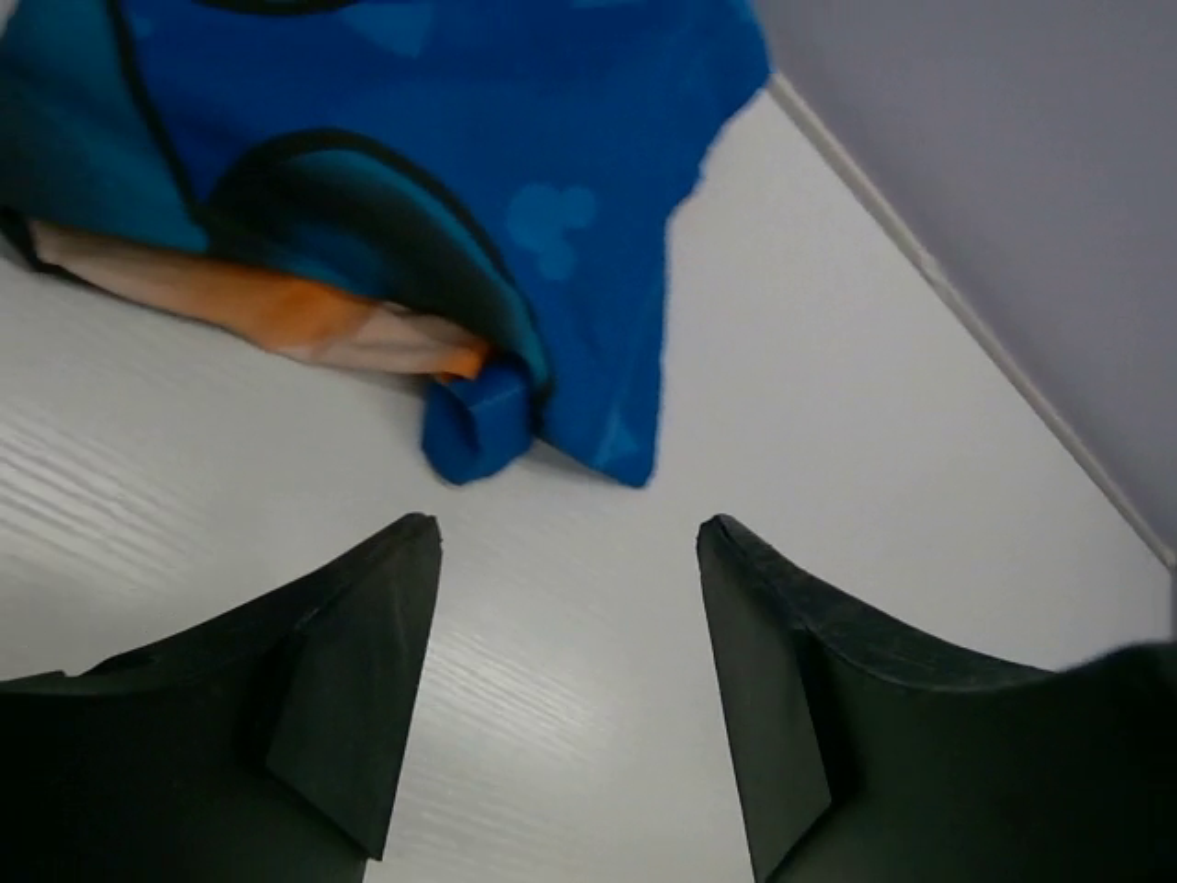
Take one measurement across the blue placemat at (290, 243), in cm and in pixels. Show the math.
Physical span ~ 22.0 cm
Edge pixels: (15, 243), (666, 243)
Span in pixels = 666 - 15 = 651 px
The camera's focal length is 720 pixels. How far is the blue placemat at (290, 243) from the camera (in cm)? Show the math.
Distance = focal length * physical span / span in pixels = 720 * 22.0 / 651 = 24.3 cm
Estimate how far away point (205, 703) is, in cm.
7.0
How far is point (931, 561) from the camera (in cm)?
48.0
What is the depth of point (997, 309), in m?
0.585
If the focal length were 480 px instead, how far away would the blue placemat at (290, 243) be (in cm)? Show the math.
Distance = focal length * physical span / span in pixels = 480 * 22.0 / 651 = 16.2 cm
